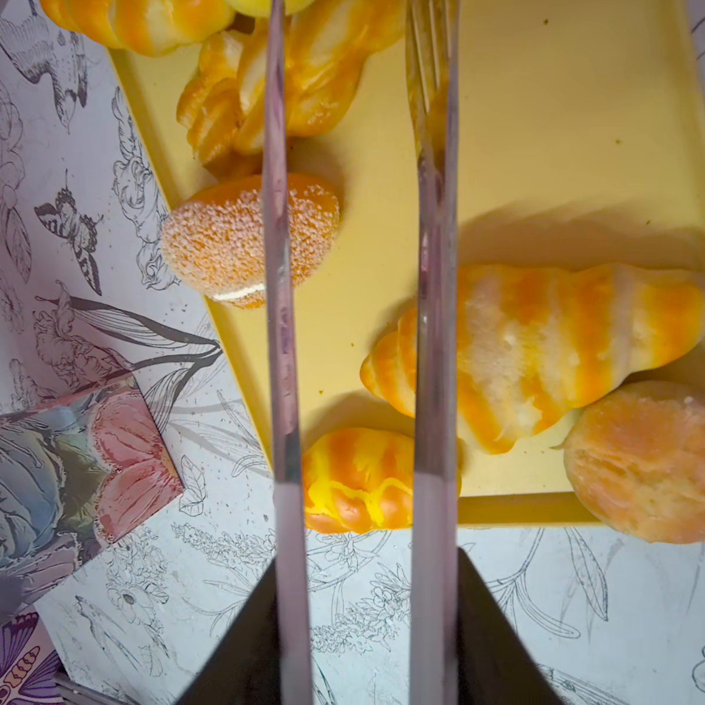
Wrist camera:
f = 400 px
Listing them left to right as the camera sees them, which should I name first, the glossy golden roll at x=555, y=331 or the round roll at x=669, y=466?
The glossy golden roll
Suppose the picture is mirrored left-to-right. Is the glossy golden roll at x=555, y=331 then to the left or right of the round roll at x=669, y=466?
Right
